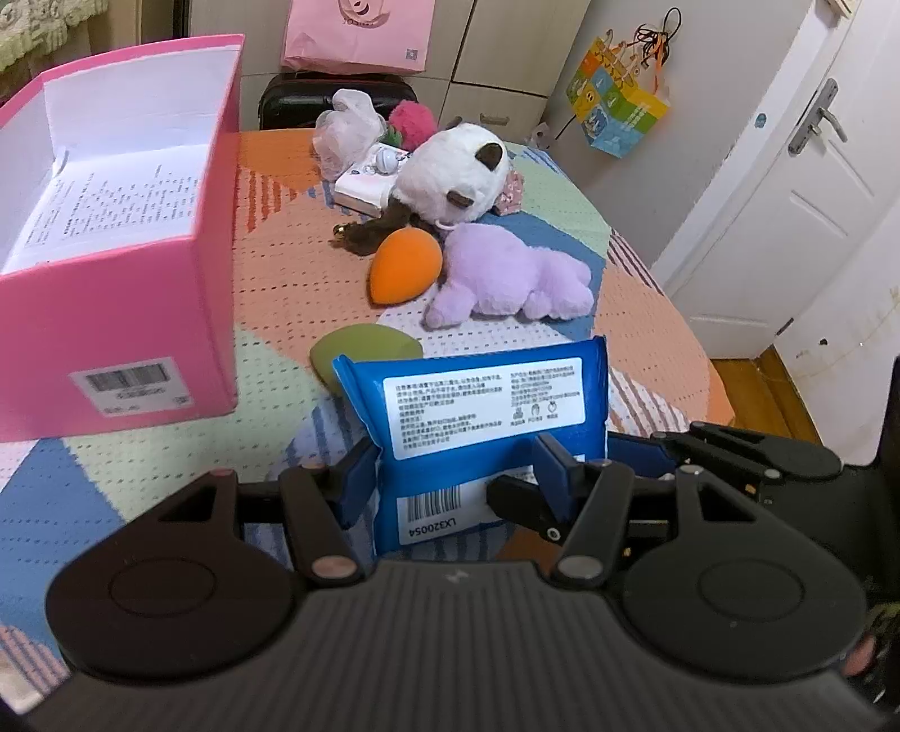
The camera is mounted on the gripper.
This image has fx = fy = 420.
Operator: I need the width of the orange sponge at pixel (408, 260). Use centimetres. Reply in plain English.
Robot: Side to side, the width of the orange sponge at pixel (408, 260) is about 4.1 cm.
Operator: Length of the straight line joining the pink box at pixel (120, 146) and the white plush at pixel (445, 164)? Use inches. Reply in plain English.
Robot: The distance from the pink box at pixel (120, 146) to the white plush at pixel (445, 164) is 11.8 in.
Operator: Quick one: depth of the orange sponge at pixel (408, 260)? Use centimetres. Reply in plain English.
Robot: Measured from the camera, the orange sponge at pixel (408, 260) is 23.6 cm away.
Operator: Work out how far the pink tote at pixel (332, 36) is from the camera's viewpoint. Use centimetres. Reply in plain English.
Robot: The range from the camera to the pink tote at pixel (332, 36) is 66.5 cm.
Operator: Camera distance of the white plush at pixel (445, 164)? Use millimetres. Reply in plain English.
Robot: The white plush at pixel (445, 164) is at a depth of 258 mm.
